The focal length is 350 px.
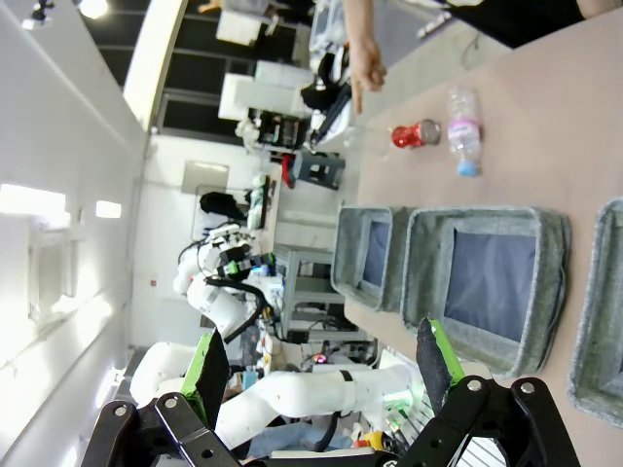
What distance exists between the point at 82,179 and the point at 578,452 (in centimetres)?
387.2

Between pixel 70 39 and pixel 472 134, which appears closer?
pixel 472 134

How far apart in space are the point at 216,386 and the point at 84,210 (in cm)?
380.8

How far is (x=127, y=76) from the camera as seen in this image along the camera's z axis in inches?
188.00

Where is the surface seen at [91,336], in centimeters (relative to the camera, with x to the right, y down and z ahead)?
(-243.0, 104.2, 335.9)

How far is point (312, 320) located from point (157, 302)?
379.8 cm

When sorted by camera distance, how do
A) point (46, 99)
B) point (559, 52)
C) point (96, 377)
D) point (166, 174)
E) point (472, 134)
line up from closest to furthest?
point (559, 52) → point (472, 134) → point (46, 99) → point (96, 377) → point (166, 174)

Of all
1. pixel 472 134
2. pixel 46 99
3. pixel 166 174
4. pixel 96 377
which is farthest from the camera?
pixel 166 174

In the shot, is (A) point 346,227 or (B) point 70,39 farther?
(B) point 70,39

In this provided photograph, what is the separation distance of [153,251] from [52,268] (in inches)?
113.97

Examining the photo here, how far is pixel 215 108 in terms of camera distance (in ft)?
17.76

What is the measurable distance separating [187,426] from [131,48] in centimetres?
636.5

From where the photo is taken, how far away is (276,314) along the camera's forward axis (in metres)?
2.30

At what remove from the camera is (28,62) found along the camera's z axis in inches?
63.28

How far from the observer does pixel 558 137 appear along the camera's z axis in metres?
0.41

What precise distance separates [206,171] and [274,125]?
1506mm

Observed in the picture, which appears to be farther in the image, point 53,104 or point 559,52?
point 53,104

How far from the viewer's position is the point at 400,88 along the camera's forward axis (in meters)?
2.65

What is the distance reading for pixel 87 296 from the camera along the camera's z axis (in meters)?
3.31

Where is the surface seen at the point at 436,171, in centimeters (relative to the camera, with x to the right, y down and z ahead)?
(25.9, -14.5, 69.5)

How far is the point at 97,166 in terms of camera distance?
341.5cm

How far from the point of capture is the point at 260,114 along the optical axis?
467.5 centimetres

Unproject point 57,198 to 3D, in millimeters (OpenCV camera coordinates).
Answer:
(-2154, -370, 2494)
